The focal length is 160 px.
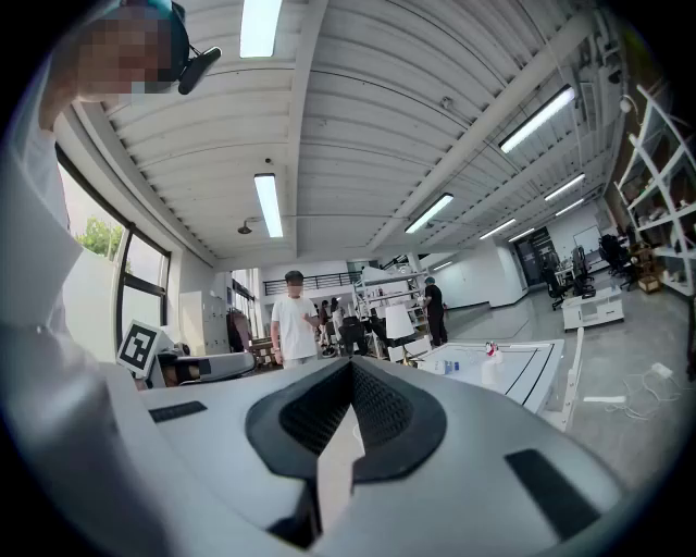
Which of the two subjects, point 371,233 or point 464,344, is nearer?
point 464,344

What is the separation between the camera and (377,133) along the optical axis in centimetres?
142.0

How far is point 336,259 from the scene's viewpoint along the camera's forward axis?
4.08m

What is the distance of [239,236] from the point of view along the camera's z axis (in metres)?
2.64

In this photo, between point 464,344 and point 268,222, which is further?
point 268,222

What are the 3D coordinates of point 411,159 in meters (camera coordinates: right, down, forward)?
(0.781, -1.547, 1.821)

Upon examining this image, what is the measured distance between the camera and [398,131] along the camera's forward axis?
1.41m

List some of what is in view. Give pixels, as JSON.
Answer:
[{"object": "table", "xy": [533, 364]}]

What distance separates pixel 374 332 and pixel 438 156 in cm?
307.1

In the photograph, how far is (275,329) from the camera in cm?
161.9

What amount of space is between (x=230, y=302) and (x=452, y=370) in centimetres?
492.2

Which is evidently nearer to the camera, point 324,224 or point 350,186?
point 350,186

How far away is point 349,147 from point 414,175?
3.641ft

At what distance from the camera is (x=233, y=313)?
11.517ft

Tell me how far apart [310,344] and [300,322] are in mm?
260

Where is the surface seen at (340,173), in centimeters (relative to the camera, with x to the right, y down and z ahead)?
(-14.5, -133.1, 190.6)

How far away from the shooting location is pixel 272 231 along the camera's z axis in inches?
86.75

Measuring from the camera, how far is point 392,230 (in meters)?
3.34
